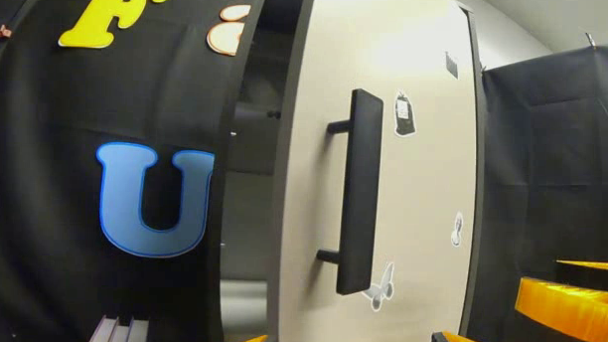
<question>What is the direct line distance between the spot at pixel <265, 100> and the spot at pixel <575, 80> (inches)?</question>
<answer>Around 47.5 in.</answer>
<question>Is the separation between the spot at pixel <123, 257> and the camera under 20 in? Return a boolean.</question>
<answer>False</answer>
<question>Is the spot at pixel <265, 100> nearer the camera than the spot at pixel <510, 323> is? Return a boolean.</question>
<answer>True</answer>
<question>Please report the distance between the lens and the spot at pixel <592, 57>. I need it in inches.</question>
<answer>Around 33.1 in.</answer>
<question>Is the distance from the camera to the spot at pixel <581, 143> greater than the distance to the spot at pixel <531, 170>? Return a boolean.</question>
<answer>False</answer>
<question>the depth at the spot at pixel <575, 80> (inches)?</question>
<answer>Around 34.9 in.</answer>
